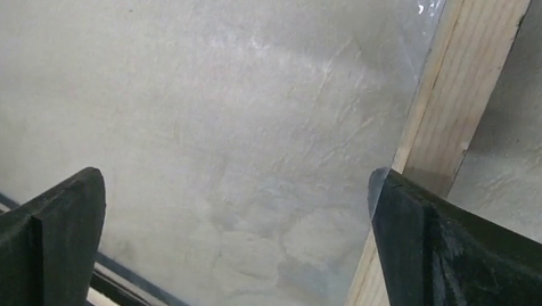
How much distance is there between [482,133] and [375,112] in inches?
1.35

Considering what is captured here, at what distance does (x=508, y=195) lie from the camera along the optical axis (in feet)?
0.538

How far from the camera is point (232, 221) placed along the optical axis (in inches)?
9.21

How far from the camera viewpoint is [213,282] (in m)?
0.265

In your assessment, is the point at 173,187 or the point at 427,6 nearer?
the point at 427,6

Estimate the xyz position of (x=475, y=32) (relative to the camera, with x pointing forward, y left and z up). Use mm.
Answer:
(123, -50, 30)

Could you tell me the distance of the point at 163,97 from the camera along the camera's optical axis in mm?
216

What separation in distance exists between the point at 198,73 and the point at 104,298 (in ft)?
0.586

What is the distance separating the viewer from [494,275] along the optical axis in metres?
0.080

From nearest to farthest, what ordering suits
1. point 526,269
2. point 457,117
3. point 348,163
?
point 526,269 < point 457,117 < point 348,163

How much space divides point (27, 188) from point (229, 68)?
194mm

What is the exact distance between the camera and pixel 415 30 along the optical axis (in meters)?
0.152

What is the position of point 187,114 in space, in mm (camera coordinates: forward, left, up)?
(214, 37, 17)

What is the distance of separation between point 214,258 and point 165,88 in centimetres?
9.4

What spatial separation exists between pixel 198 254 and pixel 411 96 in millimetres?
147

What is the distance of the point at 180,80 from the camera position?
8.13 inches

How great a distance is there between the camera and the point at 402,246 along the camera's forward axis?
12.4 centimetres

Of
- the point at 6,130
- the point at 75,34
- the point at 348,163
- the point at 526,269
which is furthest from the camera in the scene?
the point at 6,130

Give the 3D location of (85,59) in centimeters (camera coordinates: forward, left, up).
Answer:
(22.8, 8.8, 4.4)

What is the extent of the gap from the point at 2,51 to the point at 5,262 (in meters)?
0.210

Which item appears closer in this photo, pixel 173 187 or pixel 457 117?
pixel 457 117

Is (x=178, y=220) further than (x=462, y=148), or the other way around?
(x=178, y=220)

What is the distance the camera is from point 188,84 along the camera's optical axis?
0.205m
